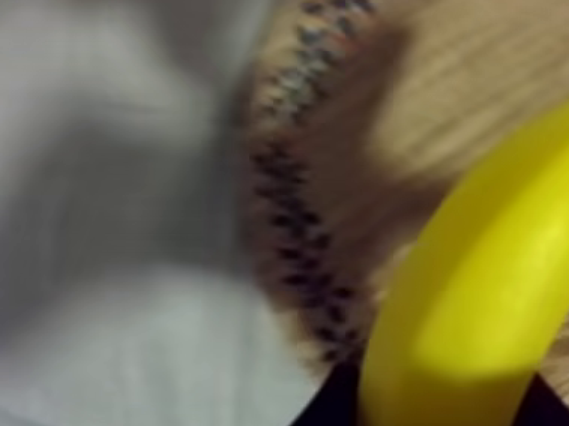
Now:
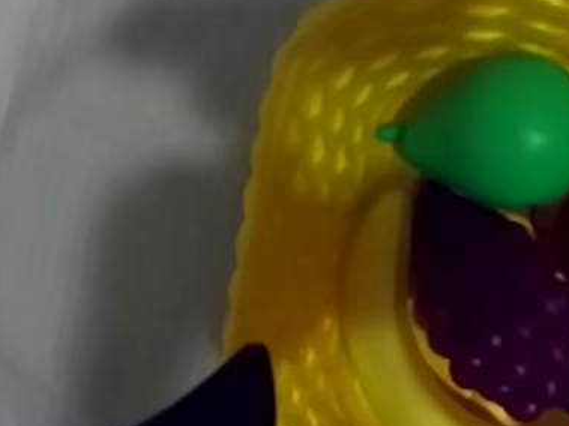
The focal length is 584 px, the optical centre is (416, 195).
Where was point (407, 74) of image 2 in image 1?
out of view
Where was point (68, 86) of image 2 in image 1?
out of view
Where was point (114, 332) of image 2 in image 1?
out of view
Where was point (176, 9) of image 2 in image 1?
out of view
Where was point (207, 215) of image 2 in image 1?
out of view
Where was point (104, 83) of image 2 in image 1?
out of view
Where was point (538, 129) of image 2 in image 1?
out of view
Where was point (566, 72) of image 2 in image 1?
out of view
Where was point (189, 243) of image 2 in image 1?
out of view
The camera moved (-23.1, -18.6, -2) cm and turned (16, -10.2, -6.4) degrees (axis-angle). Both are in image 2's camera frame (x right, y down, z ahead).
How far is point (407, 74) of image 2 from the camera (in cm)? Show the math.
In image 1: out of view, so can't triangulate
Depth ≈ 26.0 cm
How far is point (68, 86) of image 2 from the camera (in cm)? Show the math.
In image 1: out of view, so can't triangulate
Depth ≈ 31.4 cm
